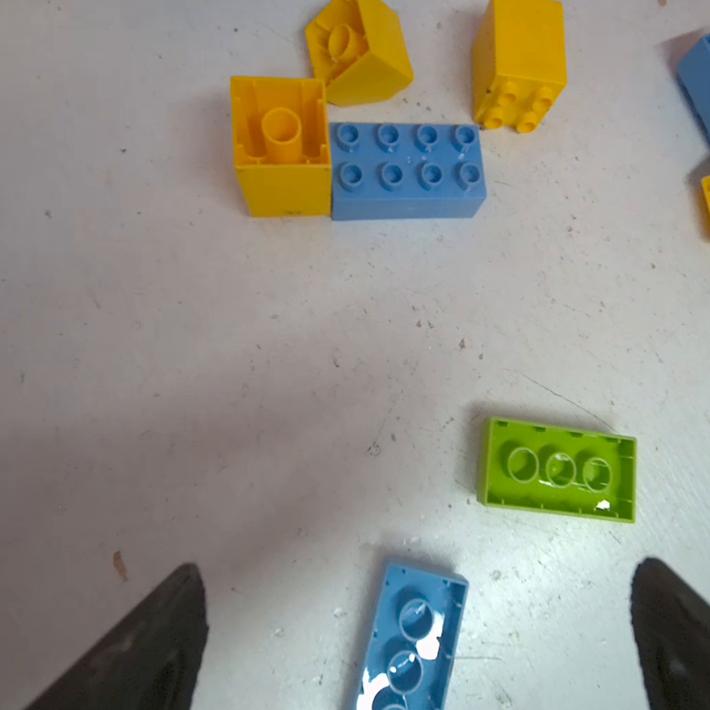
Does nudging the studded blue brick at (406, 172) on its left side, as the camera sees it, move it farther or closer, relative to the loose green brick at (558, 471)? Closer
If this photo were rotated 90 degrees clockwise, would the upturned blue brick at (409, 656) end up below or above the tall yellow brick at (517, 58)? Above
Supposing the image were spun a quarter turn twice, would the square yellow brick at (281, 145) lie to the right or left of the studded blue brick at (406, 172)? Right
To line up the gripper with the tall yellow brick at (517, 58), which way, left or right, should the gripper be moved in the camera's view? Right
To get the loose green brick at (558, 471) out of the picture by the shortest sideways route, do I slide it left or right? Right
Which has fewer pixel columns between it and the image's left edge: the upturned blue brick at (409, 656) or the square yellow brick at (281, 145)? The square yellow brick
